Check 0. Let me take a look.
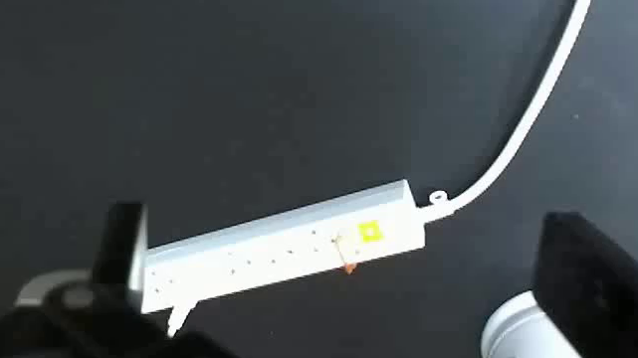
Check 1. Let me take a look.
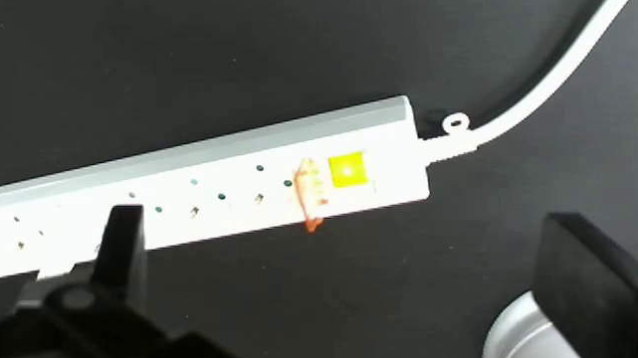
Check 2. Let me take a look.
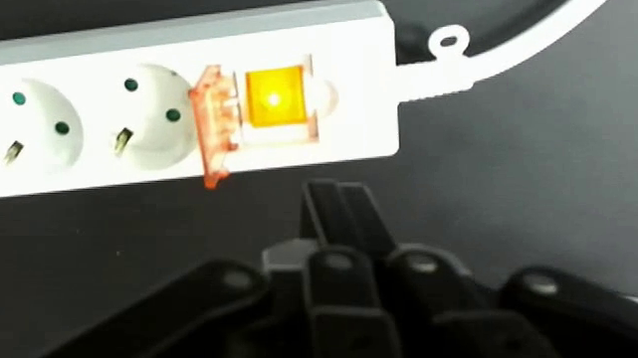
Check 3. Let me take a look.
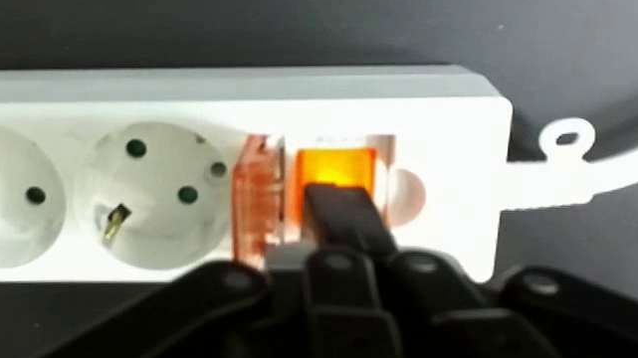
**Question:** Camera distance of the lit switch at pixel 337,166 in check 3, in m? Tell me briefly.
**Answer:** About 0.175 meters from the camera.

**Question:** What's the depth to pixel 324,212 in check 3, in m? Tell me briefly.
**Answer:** I'd say 0.154 meters.

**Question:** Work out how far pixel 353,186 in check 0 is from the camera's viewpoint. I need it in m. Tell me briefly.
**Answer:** Somewhere near 0.667 meters.

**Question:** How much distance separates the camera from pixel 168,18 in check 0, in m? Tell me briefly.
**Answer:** Approximately 0.612 meters.

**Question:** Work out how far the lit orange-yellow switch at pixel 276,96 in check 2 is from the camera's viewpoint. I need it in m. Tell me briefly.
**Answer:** That's 0.238 meters.

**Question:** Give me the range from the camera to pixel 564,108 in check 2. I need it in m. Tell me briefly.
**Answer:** It's about 0.294 meters away.

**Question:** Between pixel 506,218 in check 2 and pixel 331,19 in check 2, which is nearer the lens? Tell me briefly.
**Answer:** Pretty sure it's pixel 331,19 in check 2.

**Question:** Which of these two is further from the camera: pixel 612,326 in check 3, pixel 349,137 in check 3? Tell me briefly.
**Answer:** I'd go with pixel 349,137 in check 3.

